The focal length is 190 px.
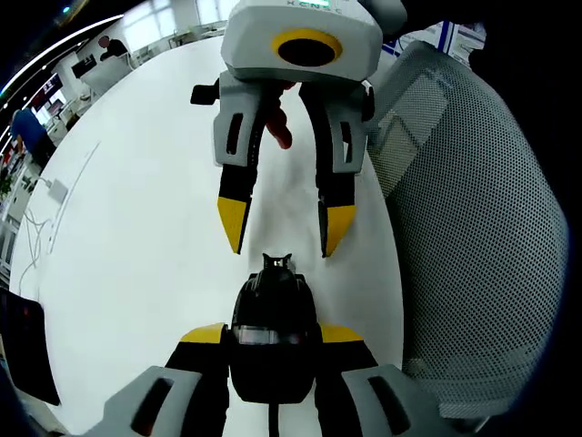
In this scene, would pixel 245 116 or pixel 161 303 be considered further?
pixel 161 303

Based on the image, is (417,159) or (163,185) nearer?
(417,159)

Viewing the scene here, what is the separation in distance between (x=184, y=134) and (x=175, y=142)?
2.1 centimetres

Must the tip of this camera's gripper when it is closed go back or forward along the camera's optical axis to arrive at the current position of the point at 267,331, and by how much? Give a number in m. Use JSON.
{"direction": "back", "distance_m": 0.038}

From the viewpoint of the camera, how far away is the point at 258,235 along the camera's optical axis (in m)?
0.189

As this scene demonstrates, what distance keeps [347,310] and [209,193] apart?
19.1cm

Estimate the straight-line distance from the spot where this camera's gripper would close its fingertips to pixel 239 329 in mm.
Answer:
41

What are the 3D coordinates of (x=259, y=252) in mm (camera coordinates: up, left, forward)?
(-22, 21, 182)

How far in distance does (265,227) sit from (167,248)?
0.108 meters

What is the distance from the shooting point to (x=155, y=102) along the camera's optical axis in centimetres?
32.7

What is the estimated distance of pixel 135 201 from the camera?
0.204 meters

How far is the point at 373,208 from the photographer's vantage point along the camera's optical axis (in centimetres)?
20.5

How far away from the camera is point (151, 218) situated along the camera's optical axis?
194 mm

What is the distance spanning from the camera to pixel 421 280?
0.167 meters

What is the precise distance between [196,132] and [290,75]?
23.9cm

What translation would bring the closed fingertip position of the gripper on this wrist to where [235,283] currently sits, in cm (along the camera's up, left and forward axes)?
(0.9, 4.6, 5.3)

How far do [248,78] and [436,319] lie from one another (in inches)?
10.14

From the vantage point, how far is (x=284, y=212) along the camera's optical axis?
0.200 metres

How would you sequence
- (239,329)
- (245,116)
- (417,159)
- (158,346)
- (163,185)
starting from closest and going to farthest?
(239,329) < (245,116) < (158,346) < (417,159) < (163,185)

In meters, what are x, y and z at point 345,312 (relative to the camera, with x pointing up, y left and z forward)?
(-0.076, -0.058, 0.160)

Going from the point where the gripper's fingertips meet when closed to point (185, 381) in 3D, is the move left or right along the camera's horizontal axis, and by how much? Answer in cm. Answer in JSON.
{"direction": "left", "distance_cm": 3.7}

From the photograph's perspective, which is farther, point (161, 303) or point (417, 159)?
point (417, 159)

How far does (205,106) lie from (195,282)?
0.314 metres

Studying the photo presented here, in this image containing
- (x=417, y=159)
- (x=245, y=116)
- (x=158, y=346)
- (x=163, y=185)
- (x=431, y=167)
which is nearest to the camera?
(x=245, y=116)

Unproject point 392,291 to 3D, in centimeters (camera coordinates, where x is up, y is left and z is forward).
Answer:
(-6.3, -11.2, 16.7)

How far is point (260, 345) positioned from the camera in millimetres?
74

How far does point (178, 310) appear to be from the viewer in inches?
6.11
